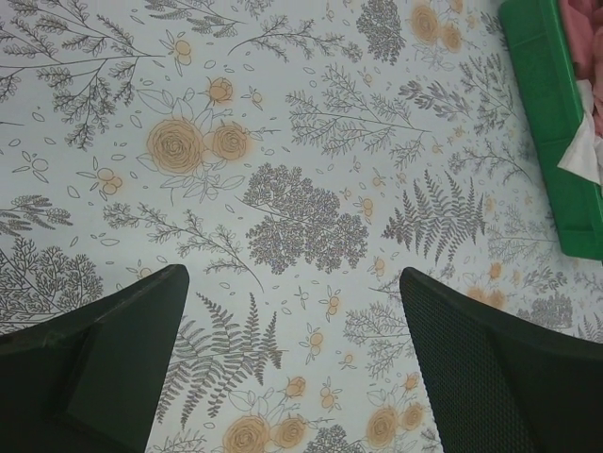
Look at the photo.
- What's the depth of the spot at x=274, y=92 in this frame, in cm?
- 30.0cm
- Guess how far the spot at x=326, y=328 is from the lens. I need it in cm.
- 33.2cm
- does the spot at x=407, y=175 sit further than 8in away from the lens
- yes
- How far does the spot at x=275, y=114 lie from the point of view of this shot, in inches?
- 11.9in
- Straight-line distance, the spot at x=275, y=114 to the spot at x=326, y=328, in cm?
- 19.0cm
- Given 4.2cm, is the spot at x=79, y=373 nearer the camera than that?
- no
